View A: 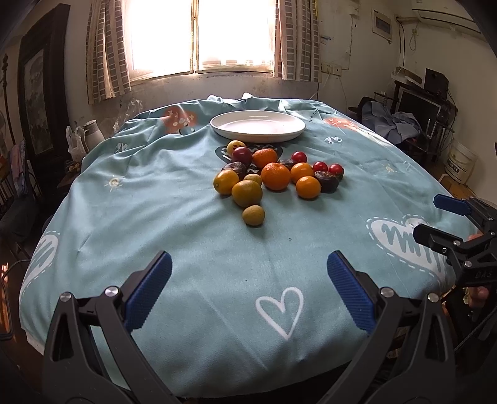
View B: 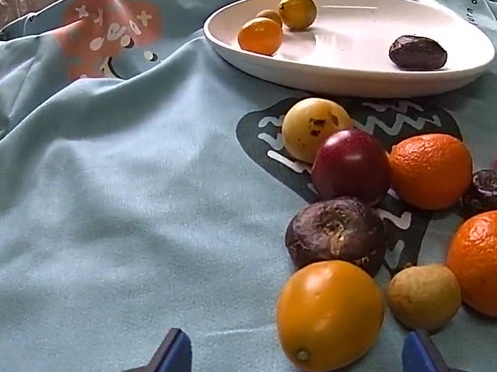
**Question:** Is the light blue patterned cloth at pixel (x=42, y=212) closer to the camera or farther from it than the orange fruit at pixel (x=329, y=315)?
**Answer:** Farther

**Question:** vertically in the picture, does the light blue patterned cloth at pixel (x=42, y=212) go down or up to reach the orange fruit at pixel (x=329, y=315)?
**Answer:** Down

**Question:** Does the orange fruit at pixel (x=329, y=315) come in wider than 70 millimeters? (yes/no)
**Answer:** No

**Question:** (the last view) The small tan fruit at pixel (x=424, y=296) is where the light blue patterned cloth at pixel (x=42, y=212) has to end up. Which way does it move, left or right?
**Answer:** Right

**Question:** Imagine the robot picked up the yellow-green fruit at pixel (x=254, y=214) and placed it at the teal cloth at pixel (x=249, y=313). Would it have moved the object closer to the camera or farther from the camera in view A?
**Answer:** Closer

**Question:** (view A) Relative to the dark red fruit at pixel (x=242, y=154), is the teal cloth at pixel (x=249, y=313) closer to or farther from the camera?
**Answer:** Closer

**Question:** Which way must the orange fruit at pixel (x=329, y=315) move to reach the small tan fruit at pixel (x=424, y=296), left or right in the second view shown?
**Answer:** Right

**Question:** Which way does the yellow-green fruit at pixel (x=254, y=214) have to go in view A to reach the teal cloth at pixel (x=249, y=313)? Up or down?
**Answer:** Down

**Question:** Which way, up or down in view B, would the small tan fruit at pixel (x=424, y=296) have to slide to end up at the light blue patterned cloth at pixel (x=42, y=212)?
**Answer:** Up

